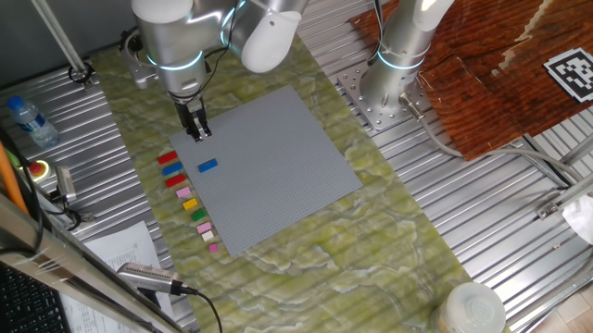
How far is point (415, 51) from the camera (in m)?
1.031
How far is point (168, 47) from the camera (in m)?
0.719
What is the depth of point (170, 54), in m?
0.732
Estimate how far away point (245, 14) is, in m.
0.696
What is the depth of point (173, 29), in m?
0.688
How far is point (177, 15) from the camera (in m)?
0.669
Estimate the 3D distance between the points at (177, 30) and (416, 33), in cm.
55.4
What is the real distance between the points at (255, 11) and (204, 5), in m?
0.084
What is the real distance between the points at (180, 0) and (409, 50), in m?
0.584
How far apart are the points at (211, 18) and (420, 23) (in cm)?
48.5
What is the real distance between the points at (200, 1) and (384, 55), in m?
0.544
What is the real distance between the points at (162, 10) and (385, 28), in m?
0.575
